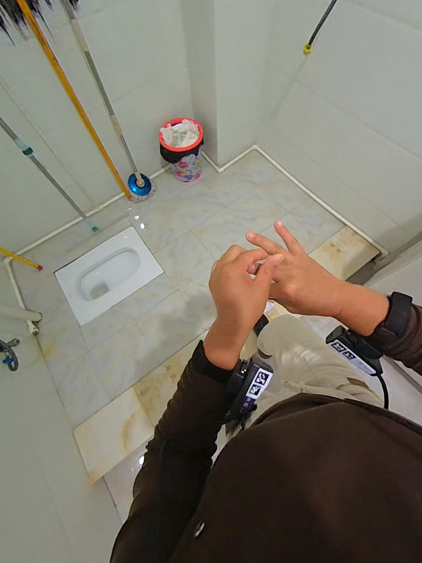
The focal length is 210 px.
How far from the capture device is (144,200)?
152.1 centimetres

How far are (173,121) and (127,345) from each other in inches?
56.19

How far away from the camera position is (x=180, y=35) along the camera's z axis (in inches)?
43.98

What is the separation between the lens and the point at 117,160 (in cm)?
129.0

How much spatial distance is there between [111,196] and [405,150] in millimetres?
1724

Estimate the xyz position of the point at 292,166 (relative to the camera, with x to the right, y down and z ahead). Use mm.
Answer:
(565, -793, 1461)

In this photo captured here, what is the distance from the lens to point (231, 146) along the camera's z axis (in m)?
1.470

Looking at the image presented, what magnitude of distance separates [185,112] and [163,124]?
0.613ft

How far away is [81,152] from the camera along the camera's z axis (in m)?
1.254

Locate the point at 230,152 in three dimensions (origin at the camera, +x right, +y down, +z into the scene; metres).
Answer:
(0.135, -0.911, 1.494)

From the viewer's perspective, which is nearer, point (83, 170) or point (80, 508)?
point (80, 508)

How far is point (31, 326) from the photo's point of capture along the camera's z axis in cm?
125.0

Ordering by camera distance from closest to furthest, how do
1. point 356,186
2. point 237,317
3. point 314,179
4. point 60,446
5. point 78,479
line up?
point 237,317 → point 78,479 → point 60,446 → point 356,186 → point 314,179

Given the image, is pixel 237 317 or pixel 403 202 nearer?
pixel 237 317

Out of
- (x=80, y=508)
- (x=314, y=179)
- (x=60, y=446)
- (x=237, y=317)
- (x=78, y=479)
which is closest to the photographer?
(x=237, y=317)

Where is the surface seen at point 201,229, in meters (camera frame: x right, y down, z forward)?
(-0.067, -0.353, 1.448)

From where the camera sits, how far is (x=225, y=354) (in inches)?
10.65

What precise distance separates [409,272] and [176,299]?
1111 millimetres

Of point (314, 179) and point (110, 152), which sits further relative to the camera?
point (314, 179)

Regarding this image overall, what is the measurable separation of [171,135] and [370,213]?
126.8cm

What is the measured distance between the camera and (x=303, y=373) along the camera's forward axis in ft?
1.699

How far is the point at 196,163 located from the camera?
4.683ft

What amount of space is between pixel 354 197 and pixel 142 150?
1.322 meters
